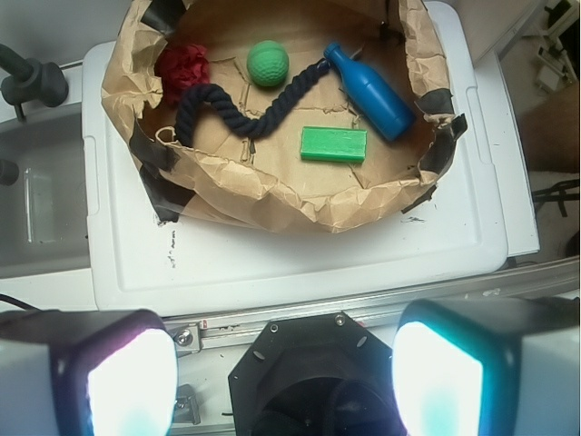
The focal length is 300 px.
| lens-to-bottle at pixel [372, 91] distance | 27.2 centimeters. |
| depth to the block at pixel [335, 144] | 28.1 centimeters. |
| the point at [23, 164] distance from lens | 33.7 centimeters. |
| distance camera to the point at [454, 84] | 30.0 centimeters. |
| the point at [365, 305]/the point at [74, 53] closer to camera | The point at [365, 305]. |
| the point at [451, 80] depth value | 30.0 centimeters. |
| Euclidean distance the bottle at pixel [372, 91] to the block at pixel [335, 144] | 5.9 centimeters. |
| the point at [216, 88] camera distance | 27.2 centimeters. |
